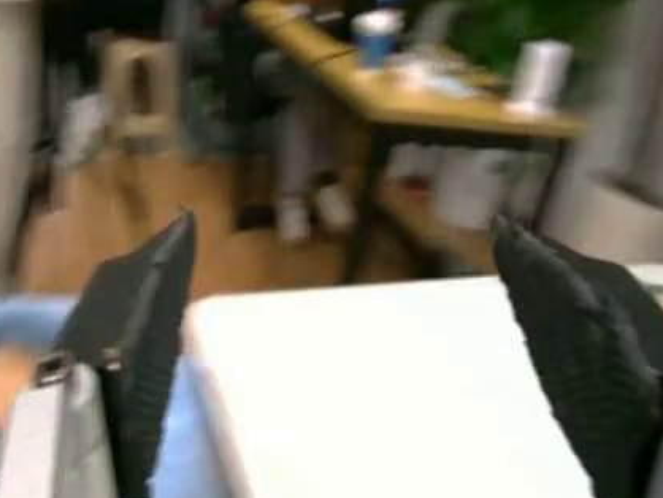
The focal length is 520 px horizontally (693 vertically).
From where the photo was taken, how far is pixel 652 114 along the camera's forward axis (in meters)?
2.268

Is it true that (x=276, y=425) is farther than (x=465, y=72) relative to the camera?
No

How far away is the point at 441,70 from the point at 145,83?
1.587m

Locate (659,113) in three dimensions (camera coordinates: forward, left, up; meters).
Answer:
(2.267, -1.375, 0.429)

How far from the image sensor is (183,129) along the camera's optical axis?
3022 mm

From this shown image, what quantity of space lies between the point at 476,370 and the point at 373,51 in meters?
1.063

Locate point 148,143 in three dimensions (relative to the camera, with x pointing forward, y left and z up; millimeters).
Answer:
(2699, 987, 425)

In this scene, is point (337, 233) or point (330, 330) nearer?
point (330, 330)

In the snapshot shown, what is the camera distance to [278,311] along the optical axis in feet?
1.659

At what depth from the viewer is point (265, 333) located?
47.6 centimetres

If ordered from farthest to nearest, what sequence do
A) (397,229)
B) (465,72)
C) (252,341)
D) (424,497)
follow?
(397,229)
(465,72)
(252,341)
(424,497)

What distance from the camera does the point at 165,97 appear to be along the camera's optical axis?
2664 mm

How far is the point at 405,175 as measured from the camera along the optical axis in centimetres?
326.0

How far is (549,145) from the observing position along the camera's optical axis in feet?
5.456

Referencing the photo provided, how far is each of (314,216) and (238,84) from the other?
1.907 feet

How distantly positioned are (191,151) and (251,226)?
0.782 metres

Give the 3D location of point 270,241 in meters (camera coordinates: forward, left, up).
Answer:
(2.295, 0.276, 0.024)

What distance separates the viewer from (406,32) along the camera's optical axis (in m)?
1.834

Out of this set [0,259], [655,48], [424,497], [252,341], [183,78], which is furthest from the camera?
[183,78]

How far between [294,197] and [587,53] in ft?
5.240

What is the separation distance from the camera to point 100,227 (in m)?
2.047

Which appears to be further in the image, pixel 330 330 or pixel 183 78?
pixel 183 78

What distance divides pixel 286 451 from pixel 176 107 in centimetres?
303.6
